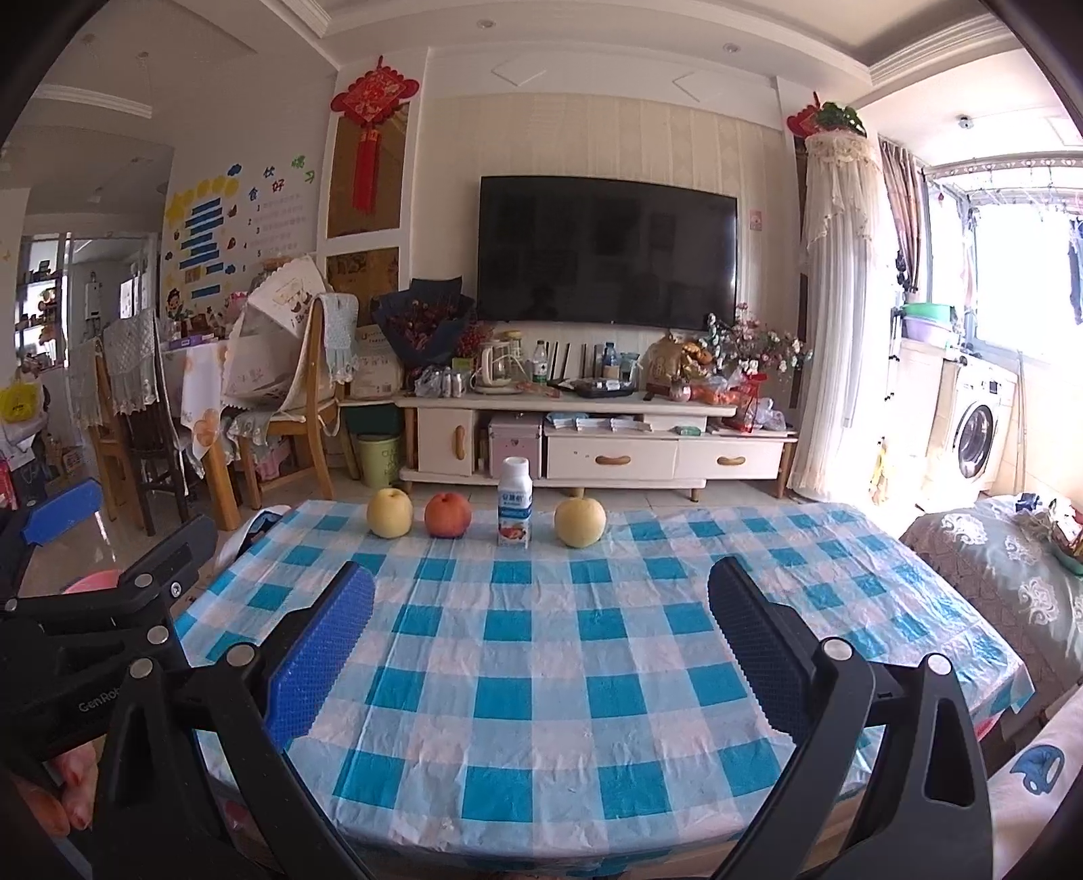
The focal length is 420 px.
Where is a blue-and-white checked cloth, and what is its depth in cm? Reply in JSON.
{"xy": [562, 663], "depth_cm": 40.7}
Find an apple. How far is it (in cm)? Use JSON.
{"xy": [447, 514], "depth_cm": 64.1}
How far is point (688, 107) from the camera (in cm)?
151.3
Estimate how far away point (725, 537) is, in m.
0.662
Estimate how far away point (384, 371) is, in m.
1.798
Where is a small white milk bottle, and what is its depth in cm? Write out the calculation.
Pixel: (514, 501)
Opposite edges: (515, 456), (515, 545)
Size in the image = 545 - 456 = 89 px
Real size: about 14.0 cm
Depth = focal length * real size / size in the image = 420 * 14.0 / 89 = 66.1 cm
